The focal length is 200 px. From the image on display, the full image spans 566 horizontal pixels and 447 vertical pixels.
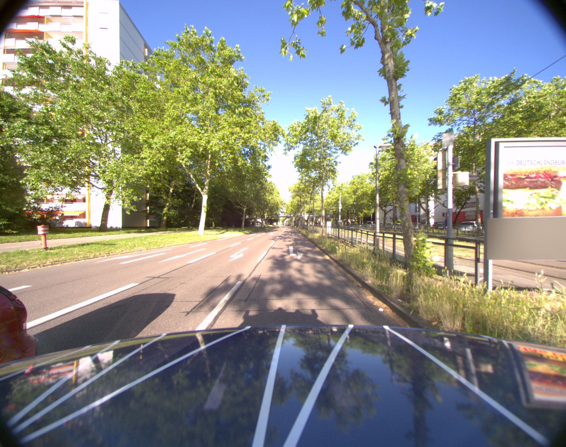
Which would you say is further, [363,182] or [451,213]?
[363,182]

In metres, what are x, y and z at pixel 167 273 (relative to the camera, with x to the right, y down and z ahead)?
(-4.27, 1.76, 7.29)

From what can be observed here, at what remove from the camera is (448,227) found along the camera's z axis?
5558 mm

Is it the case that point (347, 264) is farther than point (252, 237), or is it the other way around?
point (252, 237)

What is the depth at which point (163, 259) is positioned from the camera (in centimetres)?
1019

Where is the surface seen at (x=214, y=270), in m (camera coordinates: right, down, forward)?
(-2.64, 1.69, 7.60)

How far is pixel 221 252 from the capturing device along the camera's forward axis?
40.2 ft

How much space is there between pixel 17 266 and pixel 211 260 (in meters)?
7.13

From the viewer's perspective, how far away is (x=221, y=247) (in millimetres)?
14805

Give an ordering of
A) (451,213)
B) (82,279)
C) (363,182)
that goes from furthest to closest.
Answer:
(363,182) > (82,279) > (451,213)

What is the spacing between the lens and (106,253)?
11.0 metres

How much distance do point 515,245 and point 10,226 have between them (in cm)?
2558

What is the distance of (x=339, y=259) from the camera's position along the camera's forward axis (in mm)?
7669

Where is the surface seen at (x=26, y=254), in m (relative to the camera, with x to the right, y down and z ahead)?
(-12.20, 1.35, 9.41)

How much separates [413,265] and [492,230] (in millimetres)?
1341

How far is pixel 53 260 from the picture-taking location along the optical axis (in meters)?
8.88

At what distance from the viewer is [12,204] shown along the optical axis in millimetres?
13935

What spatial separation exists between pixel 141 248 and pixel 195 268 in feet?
25.2

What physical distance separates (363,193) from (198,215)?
36.9m

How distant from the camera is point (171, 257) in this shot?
423 inches

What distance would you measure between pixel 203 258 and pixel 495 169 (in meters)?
10.6

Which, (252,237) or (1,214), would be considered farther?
(252,237)

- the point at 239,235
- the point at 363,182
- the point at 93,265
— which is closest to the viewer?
the point at 93,265
